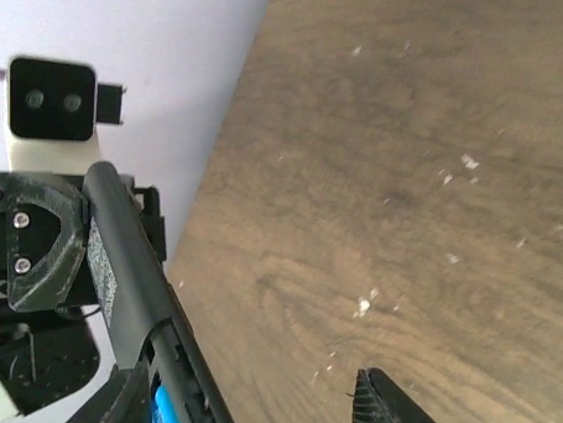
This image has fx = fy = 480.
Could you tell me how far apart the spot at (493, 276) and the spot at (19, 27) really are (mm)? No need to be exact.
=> Approximately 565mm.
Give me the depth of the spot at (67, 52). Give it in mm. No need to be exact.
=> Roughly 589mm from the viewpoint.
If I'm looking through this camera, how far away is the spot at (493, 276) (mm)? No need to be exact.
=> 322mm from the camera.
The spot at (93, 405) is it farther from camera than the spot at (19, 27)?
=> No
